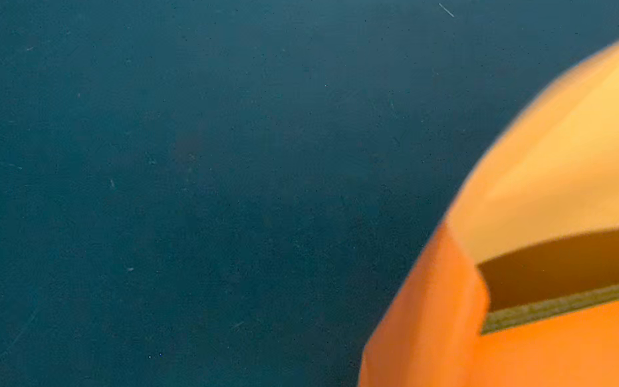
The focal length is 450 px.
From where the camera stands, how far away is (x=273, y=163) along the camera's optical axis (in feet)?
0.856

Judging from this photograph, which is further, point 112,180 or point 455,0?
point 455,0

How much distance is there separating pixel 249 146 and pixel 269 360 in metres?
0.110

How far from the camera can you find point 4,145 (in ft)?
0.889

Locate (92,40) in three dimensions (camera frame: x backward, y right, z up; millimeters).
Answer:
(-294, -127, 86)

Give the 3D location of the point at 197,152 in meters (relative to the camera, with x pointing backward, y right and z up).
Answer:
(-0.265, -0.060, 0.021)

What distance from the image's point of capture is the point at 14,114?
10.92 inches

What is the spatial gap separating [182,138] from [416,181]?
13.5 centimetres

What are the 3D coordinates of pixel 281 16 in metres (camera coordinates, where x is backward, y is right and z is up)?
(-0.296, -0.015, 0.106)

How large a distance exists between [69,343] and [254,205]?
4.13 inches

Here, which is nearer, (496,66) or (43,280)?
(43,280)

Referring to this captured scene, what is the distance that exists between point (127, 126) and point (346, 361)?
0.172 meters

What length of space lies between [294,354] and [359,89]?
0.149m

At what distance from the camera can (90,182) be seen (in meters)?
0.261

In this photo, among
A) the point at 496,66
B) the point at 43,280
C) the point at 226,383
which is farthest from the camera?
the point at 496,66

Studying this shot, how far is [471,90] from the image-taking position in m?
0.272

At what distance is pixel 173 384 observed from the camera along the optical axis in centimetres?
22.3

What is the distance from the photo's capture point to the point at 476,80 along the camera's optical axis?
27.5cm

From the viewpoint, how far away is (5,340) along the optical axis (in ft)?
0.770

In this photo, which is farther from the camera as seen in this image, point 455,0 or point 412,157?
point 455,0

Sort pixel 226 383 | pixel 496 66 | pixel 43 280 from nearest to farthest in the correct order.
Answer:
pixel 226 383, pixel 43 280, pixel 496 66

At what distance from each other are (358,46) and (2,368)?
244 mm

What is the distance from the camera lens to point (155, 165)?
0.863 ft
